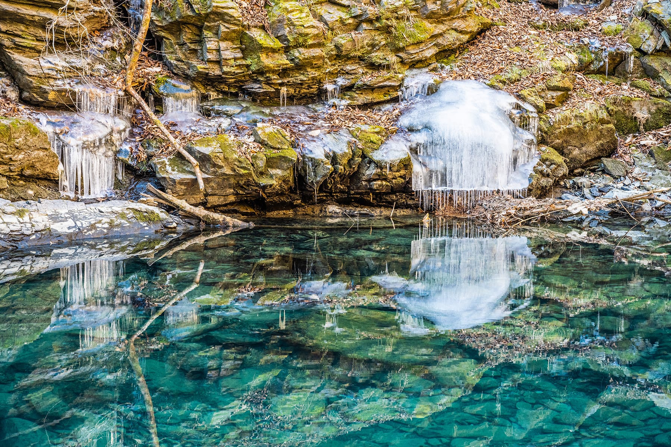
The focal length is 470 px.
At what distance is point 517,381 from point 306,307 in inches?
75.6

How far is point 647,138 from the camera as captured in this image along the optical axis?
10.3 m

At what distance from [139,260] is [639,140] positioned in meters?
10.4

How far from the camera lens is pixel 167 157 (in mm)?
7852

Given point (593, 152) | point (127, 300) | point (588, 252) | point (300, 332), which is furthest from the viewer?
point (593, 152)

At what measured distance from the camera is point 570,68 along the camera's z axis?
10727 millimetres

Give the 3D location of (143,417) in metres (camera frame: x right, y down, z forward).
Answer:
(-1.02, 1.03, 2.50)

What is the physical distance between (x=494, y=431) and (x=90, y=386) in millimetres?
2285

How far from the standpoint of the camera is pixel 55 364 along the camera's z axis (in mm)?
3033

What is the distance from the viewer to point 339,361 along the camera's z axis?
311 centimetres

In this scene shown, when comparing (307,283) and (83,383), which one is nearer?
(83,383)

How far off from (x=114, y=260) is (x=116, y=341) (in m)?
2.66

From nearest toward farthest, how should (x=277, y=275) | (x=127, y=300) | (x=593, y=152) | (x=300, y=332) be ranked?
(x=300, y=332) → (x=127, y=300) → (x=277, y=275) → (x=593, y=152)

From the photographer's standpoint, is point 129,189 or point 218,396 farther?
point 129,189

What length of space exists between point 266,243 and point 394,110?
14.7ft

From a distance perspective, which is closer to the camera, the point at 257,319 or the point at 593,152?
the point at 257,319

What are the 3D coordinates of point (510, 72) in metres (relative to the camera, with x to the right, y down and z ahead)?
(3.86, -3.32, 10.39)

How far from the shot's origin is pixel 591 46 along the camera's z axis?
11133 mm

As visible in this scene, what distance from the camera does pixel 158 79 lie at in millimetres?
8977

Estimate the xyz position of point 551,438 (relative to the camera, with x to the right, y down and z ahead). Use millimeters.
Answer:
(1072, 1069, 2338)

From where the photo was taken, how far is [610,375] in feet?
9.48

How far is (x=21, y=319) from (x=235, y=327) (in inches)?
70.0

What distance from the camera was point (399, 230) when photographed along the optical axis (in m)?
8.04
